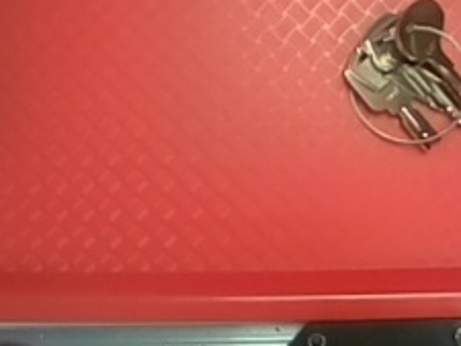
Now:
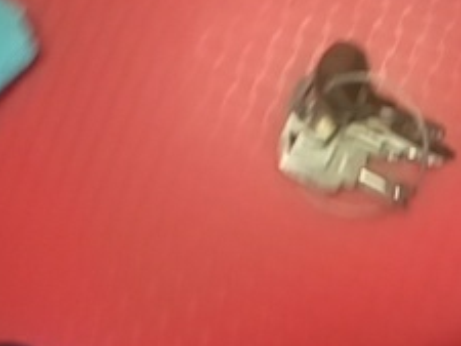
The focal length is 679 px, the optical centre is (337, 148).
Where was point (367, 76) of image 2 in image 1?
[442, 35]
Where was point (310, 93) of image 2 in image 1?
[391, 28]
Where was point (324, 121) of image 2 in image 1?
[390, 56]
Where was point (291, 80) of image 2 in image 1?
[378, 12]
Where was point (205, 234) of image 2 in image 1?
[257, 105]
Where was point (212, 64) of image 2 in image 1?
out of view
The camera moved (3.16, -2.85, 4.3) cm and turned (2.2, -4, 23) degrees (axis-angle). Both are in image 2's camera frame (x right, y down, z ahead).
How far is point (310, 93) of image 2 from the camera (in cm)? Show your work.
Same point in image 1: (391, 28)
Lens distortion: small
Corrected for the turn = (391, 28) rotated by (-2.2, 4, -23) degrees = (391, 33)
Parallax in x = 391 − 310 = 81 px
Pixels from centre = 391 − 337 = 54 px
Depth = (focal length × move right − pixels from centre × move ahead) / parallax = (679 × 3.16 − 54 × 4.3) / 81 = (2145.64 − 232.2) / 81 = 1913.44 / 81 = 23.6 cm
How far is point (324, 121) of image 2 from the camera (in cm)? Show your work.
Same point in image 1: (390, 56)
Lens distortion: small
Corrected for the turn = (390, 56) rotated by (-2.2, 4, -23) degrees = (401, 59)
Parallax in x = 401 − 324 = 77 px
Pixels from centre = 401 − 337 = 64 px
Depth = (focal length × move right − pixels from centre × move ahead) / parallax = (679 × 3.16 − 64 × 4.3) / 77 = (2145.64 − 275.2) / 77 = 1870.44 / 77 = 24.3 cm
